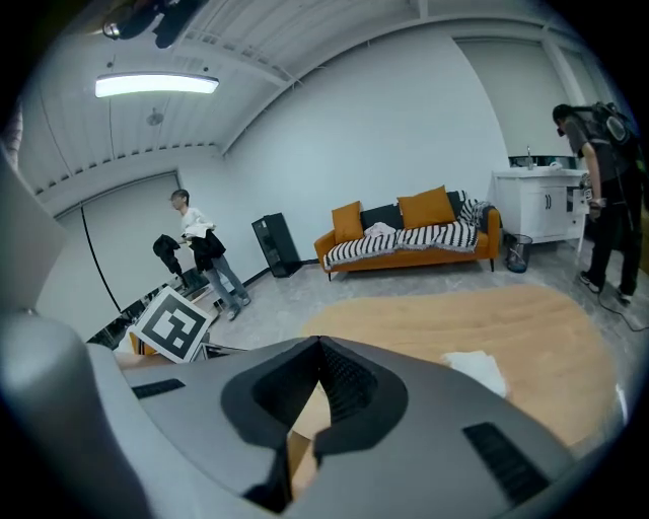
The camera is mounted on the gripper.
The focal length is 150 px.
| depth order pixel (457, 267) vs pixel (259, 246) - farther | Pixel (259, 246) |
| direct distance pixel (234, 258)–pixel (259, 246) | 60 centimeters |
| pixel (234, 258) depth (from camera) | 271 centimeters |
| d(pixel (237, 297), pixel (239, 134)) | 286 centimeters |
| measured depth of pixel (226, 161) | 250 centimeters |
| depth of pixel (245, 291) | 209 centimeters |
